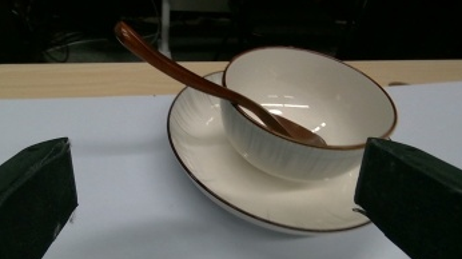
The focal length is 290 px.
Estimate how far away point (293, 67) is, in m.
0.235
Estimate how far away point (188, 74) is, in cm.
14.9
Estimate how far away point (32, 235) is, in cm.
6.9
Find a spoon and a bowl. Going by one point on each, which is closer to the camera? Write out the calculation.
Spoon: pixel (158, 58), depth: about 13.4 cm
Bowl: pixel (306, 86), depth: about 23.6 cm
Depths: 13.4 < 23.6
Closer to the camera: spoon
